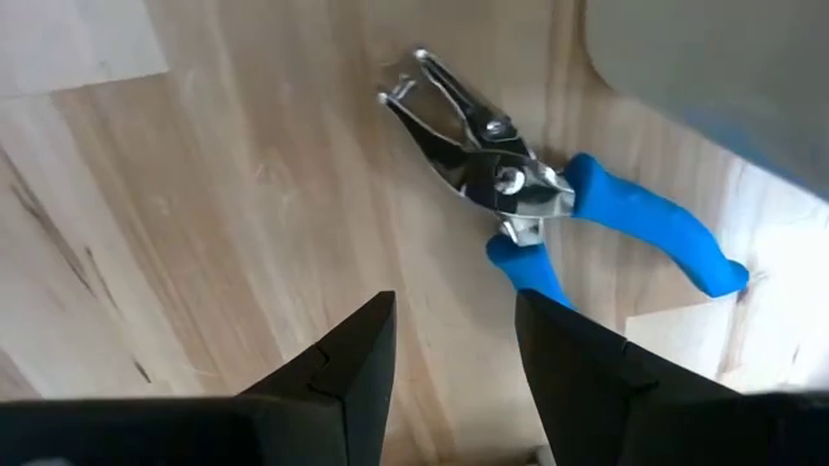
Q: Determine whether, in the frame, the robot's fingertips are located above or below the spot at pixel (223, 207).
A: In the frame, the robot's fingertips are below the spot at pixel (223, 207).
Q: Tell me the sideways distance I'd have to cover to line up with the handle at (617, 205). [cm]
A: The lateral offset of the handle at (617, 205) from the gripper fingertips is 4.6 centimeters to the right.
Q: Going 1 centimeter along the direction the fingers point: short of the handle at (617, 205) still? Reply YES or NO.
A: YES.
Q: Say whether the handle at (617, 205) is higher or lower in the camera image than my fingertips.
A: In the camera image, the handle at (617, 205) appears higher than the fingertips.
